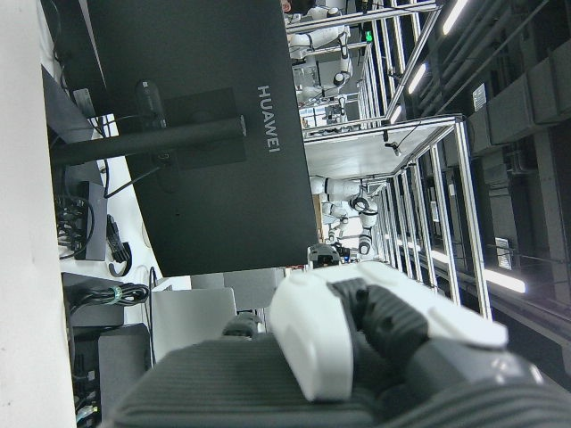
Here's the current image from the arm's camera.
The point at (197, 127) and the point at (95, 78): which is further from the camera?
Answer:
The point at (95, 78).
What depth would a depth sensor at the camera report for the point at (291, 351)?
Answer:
9.2 centimeters.
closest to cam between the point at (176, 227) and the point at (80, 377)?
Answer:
The point at (80, 377).
